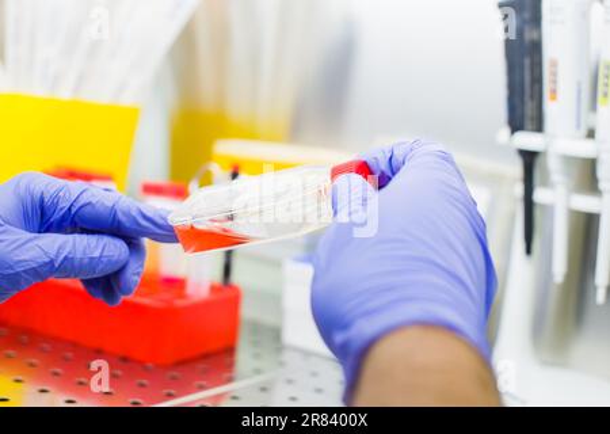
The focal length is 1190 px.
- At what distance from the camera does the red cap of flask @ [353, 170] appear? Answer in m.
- 0.715 m
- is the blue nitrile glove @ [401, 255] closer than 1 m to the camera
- yes
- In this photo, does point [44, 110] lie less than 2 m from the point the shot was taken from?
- yes
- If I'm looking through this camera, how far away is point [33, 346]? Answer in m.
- 0.914 m
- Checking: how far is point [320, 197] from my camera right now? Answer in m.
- 0.725 m
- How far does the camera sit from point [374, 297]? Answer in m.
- 0.556 m
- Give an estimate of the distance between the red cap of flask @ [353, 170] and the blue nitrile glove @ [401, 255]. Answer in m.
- 0.146 m
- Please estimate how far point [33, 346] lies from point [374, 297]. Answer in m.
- 0.435 m
